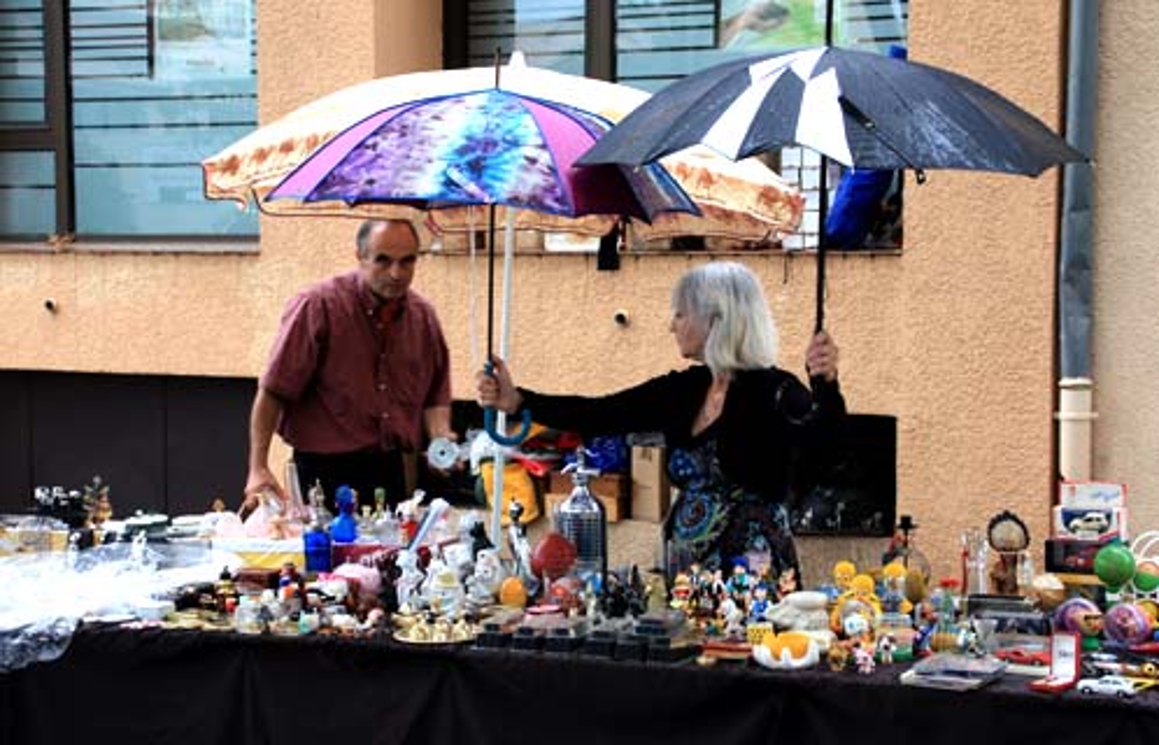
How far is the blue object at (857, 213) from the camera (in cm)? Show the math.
Endpoints: (873, 169), (840, 249)
True span ≈ 35.6 cm
Apparent span = √((873 - 840)² + (249 - 169)²) = 87 px
Focal length ≈ 1730 px
Depth = focal length · true span / apparent span = 1730 · 35.6 / 87 = 707.9 cm
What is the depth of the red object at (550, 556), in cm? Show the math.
Endpoints: (554, 531), (554, 580)
True span ≈ 13.2 cm
Apparent span = 580 - 531 = 49 px
Depth = focal length · true span / apparent span = 1730 · 13.2 / 49 = 466.0 cm
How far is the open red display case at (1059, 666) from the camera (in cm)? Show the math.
Endpoints: (1075, 632), (1050, 692)
True span ≈ 14.2 cm
Apparent span = √((1075 - 1050)² + (692 - 632)²) = 65 px
Depth = focal length · true span / apparent span = 1730 · 14.2 / 65 = 377.9 cm
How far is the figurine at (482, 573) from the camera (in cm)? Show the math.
Endpoints: (495, 549), (476, 605)
True span ≈ 15.7 cm
Apparent span = √((495 - 476)² + (605 - 549)²) = 59 px
Depth = focal length · true span / apparent span = 1730 · 15.7 / 59 = 460.4 cm
